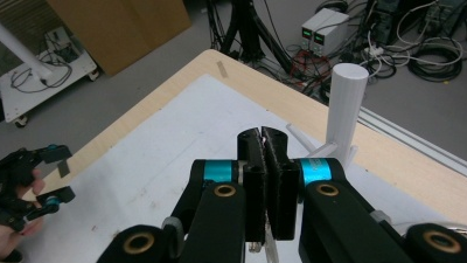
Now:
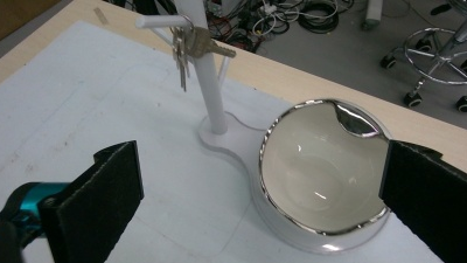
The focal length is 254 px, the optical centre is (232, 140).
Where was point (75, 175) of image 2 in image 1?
hidden
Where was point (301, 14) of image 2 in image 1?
[413, 59]
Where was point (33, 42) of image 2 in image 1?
[166, 88]
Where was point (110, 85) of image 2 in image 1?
[224, 140]
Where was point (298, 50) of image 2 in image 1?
[404, 98]
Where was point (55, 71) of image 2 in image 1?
[181, 119]
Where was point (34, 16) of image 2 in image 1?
[158, 46]
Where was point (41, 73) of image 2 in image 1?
[170, 118]
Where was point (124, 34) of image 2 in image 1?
[241, 91]
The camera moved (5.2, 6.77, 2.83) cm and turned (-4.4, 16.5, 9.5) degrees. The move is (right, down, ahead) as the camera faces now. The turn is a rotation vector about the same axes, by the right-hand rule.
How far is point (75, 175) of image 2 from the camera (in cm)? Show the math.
In image 1: hidden, so can't triangulate
Estimated depth ≈ 34.4 cm
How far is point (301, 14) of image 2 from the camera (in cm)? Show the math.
In image 1: (413, 59)
Lens distortion: small
Corrected for the turn = (413, 59) rotated by (4.4, -16.5, -9.5) degrees = (308, 29)
Shift in y = 29 − 14 = 15 px
Pixels from centre = 29 − 140 = -111 px
Depth = (focal length × move down − pixels from centre × move ahead) ÷ shift = (254 × 6.77 − (-111) × 2.83) ÷ 15 = (1719.58 − (-314.13)) ÷ 15 = 2033.71 ÷ 15 = 135.6 cm
